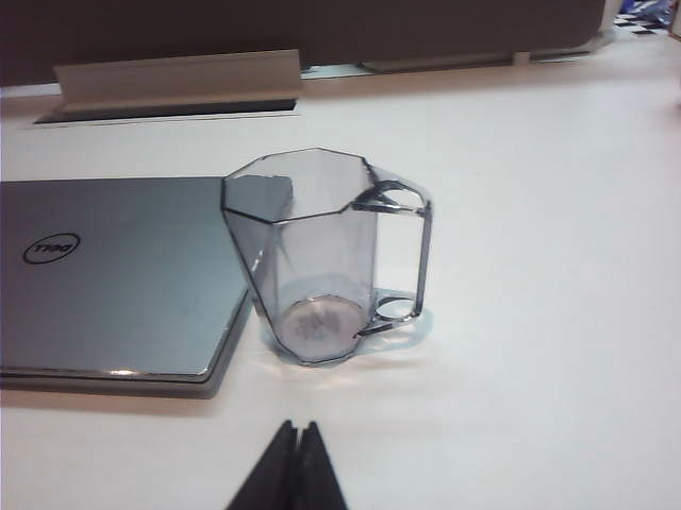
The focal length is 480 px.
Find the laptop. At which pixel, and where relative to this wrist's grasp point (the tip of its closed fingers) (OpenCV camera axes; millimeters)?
(118, 276), offset (-146, -21, 234)

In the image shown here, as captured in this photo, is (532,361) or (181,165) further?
(181,165)

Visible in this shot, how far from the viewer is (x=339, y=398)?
259mm

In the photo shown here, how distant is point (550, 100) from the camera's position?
23.29 inches

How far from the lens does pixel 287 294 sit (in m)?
0.250

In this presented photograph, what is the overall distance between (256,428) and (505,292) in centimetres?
17.8

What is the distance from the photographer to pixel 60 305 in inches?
12.23

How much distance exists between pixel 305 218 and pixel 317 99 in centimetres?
49.2

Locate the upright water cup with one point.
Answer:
(320, 260)

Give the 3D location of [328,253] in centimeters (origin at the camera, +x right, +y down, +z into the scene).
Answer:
(-0.9, 0.0, 23.7)

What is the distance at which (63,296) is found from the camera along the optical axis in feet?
1.038

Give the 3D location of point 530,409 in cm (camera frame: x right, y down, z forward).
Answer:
(9.3, 7.9, 24.6)

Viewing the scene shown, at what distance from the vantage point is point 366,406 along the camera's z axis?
0.254 meters

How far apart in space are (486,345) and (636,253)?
14.6cm

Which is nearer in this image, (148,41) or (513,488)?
(513,488)

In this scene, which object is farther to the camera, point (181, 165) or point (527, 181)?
point (181, 165)

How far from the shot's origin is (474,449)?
230 mm

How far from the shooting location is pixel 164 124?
635 mm

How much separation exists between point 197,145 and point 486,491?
1.586 ft
